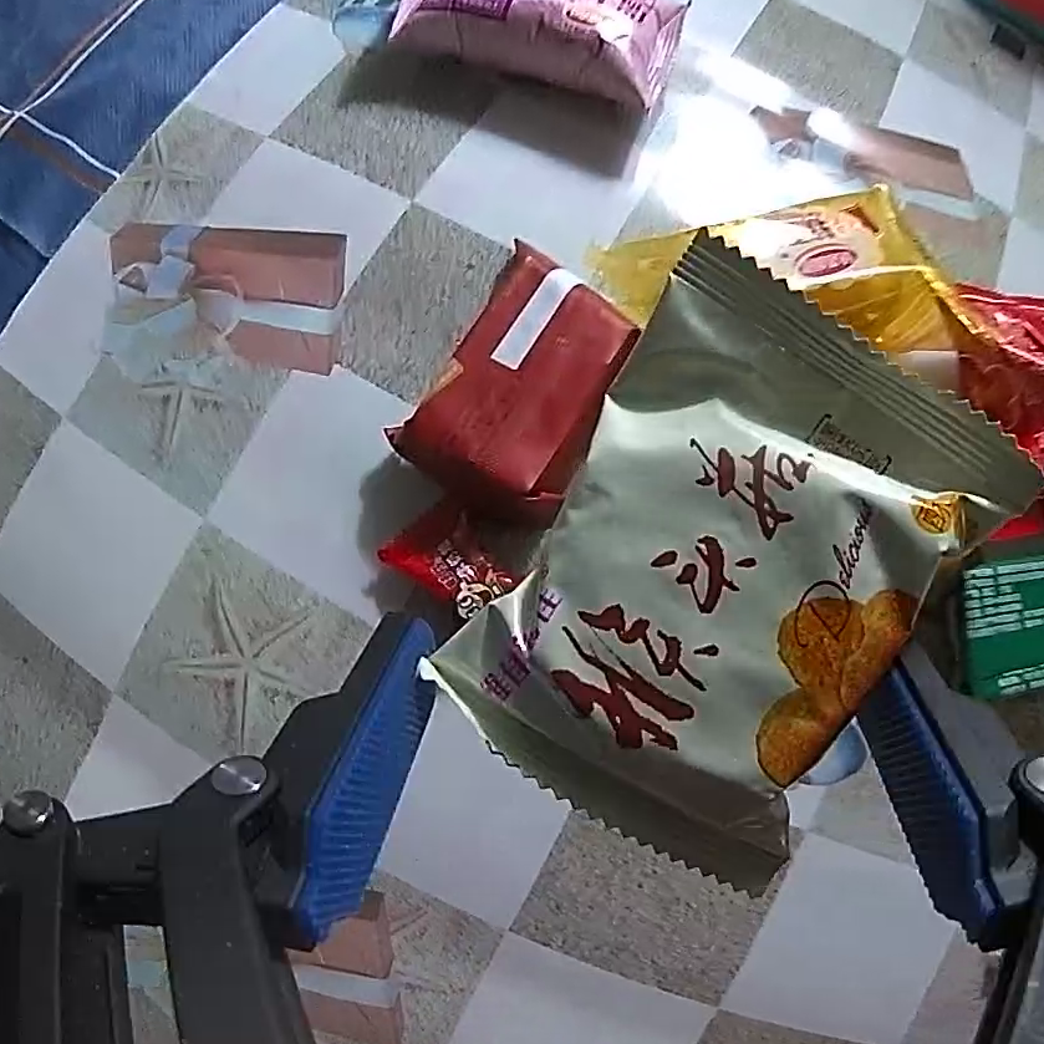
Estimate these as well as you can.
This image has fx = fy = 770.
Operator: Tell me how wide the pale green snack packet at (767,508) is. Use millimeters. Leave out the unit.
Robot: 50
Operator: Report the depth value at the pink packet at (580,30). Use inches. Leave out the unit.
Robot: 9.1
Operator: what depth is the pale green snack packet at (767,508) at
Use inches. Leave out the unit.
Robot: 4.0
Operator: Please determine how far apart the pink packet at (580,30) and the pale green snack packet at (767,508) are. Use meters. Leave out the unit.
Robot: 0.197
